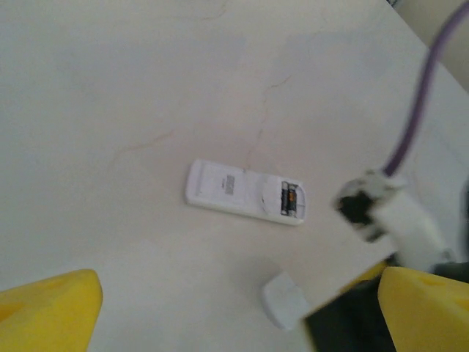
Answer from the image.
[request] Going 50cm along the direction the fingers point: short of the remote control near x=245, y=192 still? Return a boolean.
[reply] False
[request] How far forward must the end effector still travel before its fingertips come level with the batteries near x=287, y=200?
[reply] About 226mm.
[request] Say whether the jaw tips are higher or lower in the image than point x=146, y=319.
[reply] Higher.
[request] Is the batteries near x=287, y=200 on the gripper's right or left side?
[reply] Right.
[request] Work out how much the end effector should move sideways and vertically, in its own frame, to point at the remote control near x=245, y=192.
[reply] Right: 9mm and down: 89mm.
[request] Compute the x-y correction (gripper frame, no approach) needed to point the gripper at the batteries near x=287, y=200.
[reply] Right: 59mm and down: 102mm.
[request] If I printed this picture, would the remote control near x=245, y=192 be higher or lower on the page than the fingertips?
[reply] Higher.
